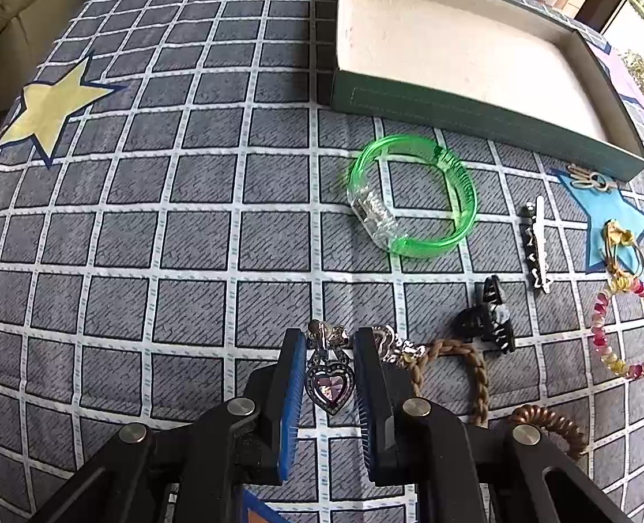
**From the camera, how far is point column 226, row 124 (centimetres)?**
21 cm

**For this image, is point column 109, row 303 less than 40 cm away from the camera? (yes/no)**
yes

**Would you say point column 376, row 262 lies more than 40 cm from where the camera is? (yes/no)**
no

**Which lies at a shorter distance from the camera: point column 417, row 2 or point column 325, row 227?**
point column 325, row 227

